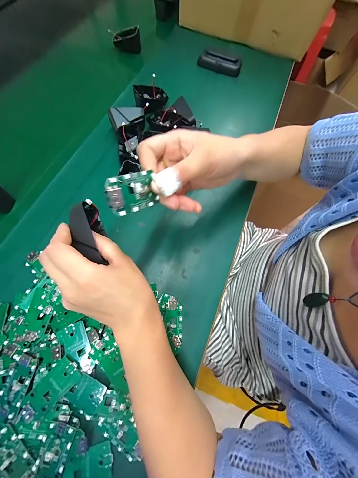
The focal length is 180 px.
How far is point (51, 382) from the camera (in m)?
0.211
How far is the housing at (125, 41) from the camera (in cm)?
46.8
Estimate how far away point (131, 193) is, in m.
0.150
